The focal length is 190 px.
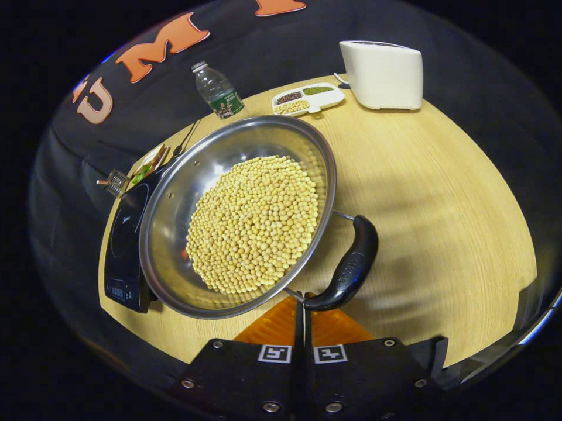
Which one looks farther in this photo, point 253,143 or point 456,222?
point 253,143

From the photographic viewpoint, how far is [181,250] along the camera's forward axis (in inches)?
8.67

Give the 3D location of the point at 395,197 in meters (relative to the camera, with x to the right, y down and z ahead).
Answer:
(0.118, -0.016, 0.169)

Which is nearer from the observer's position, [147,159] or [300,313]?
[300,313]

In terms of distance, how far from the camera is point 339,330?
0.080 meters

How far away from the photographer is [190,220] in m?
0.245

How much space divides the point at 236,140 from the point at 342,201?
0.552ft

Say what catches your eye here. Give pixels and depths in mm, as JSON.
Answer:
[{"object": "steel pot", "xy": [184, 192], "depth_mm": 252}]

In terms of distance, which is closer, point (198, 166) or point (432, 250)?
point (432, 250)

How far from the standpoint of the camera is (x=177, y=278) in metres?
0.182

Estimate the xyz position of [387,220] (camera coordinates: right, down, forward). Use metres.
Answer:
(0.103, 0.011, 0.161)

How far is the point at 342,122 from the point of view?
0.863ft

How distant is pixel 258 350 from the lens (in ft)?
0.190

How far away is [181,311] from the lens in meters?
0.123

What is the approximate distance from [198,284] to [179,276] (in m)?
0.029

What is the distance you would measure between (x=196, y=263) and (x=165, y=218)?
93 millimetres

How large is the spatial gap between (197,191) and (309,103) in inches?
10.65

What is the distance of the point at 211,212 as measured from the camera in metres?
0.232
